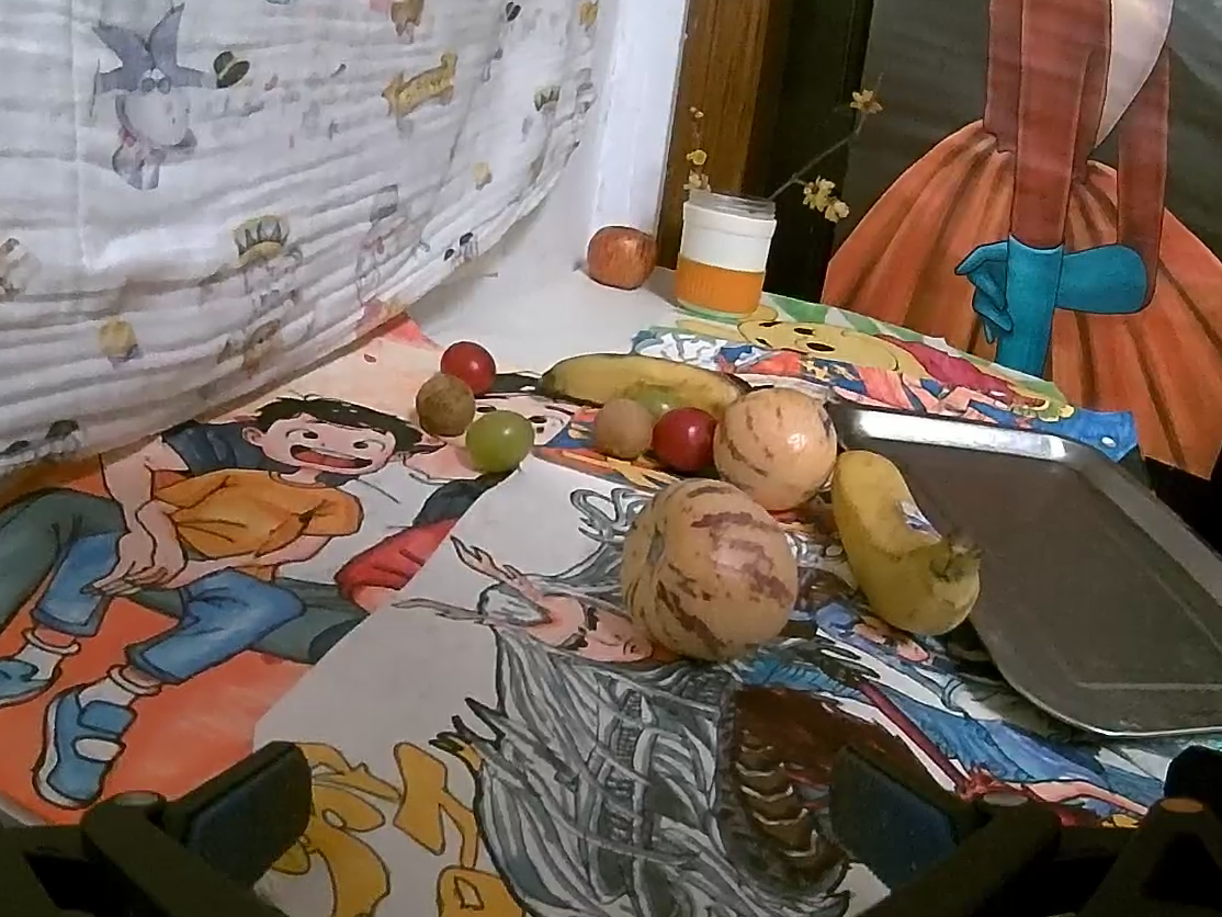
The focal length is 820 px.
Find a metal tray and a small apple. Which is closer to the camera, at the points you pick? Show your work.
Metal tray: pixel (1100, 572), depth: about 33.8 cm
Small apple: pixel (620, 255), depth: about 72.1 cm
Compare the depths: 33.8 < 72.1
Closer to the camera: metal tray
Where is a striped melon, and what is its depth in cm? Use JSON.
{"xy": [709, 567], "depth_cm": 21.6}
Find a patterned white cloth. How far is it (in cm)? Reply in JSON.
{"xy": [69, 68], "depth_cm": 18.4}
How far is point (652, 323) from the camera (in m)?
0.635
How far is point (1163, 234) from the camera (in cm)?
75.3
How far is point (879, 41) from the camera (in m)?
0.785
